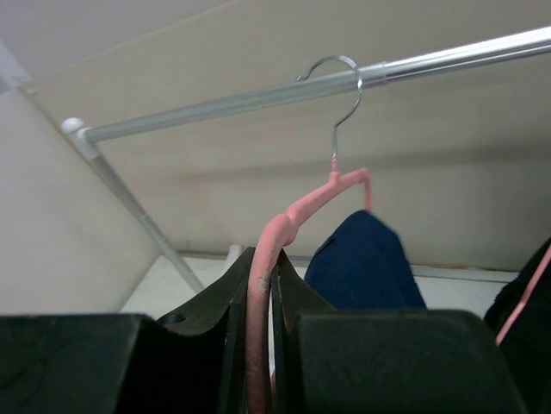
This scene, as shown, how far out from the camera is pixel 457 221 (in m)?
0.606

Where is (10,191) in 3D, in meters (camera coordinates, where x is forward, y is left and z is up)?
(0.727, 0.576, 0.038)

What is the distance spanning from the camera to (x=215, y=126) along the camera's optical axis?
0.646 m

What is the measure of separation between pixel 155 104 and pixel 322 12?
367 mm

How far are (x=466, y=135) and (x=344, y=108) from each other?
0.595ft

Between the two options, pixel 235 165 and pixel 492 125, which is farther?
pixel 235 165

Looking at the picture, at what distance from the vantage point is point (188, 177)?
782 millimetres

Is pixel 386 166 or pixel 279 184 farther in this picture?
pixel 279 184

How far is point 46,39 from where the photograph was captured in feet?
2.113

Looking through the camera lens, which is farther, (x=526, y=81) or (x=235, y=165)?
(x=235, y=165)

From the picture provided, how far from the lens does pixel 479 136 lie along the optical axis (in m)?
0.487

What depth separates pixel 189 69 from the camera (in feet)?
1.894

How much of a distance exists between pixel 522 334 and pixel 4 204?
918 millimetres

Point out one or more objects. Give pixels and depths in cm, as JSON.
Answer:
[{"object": "silver rail", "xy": [430, 65], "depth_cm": 27.6}]

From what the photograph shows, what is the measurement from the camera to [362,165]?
0.592m

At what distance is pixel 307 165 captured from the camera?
63.5cm

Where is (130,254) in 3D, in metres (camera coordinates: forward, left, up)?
(0.977, 0.423, -0.130)

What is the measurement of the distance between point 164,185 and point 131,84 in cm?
26.8
